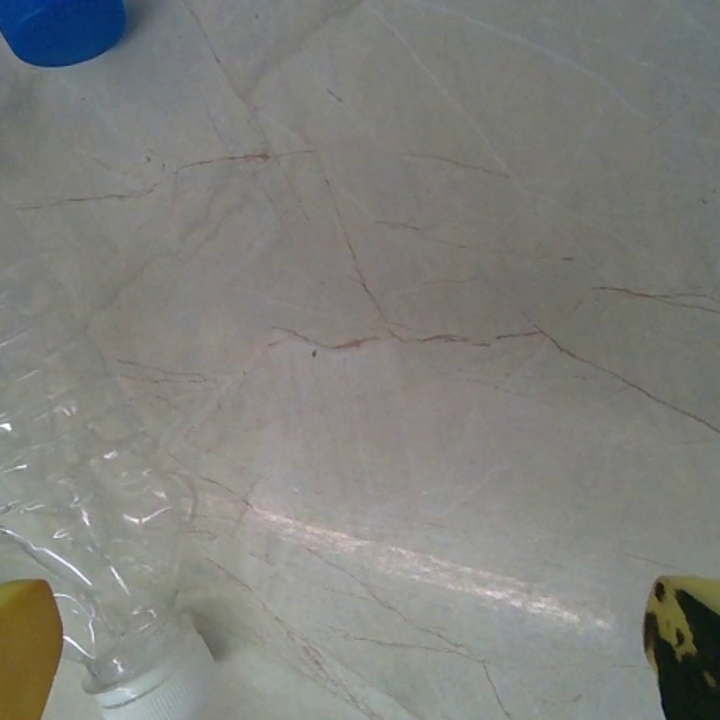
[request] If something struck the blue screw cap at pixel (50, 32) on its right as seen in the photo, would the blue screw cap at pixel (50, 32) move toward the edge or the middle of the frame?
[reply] the edge
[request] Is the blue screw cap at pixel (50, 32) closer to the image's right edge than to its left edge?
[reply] no
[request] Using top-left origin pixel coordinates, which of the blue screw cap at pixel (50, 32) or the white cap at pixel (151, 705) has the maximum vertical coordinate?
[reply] the white cap
